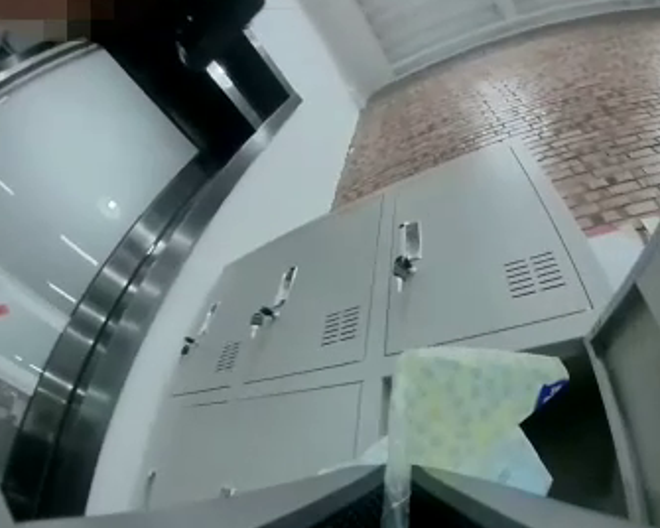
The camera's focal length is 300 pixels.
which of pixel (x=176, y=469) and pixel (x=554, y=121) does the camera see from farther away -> That would be pixel (x=554, y=121).
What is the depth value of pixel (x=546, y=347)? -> The depth is 24.4 cm.
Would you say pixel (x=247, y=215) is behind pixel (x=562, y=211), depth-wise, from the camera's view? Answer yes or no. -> yes
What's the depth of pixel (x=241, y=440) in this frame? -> Estimated at 41.8 cm.
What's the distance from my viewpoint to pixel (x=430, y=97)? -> About 225.1 cm.
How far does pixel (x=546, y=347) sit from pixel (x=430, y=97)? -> The distance is about 254.4 cm.
